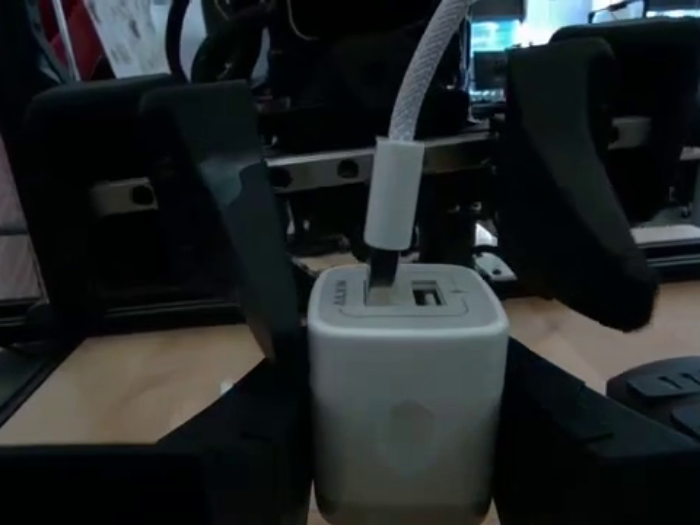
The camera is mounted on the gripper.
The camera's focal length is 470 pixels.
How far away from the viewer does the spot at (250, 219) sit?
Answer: about 3.8 inches
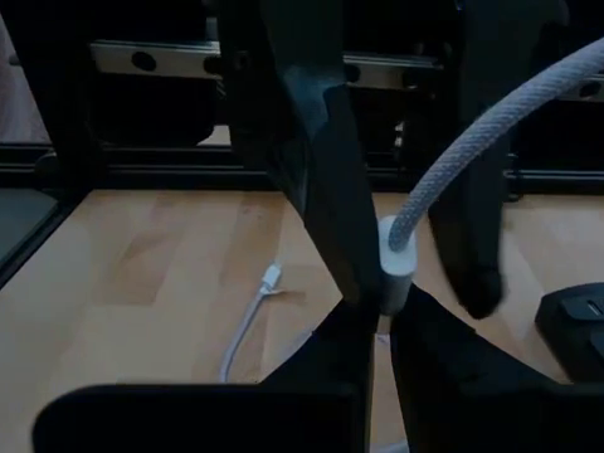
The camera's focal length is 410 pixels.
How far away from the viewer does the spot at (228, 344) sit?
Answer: about 11.0 inches
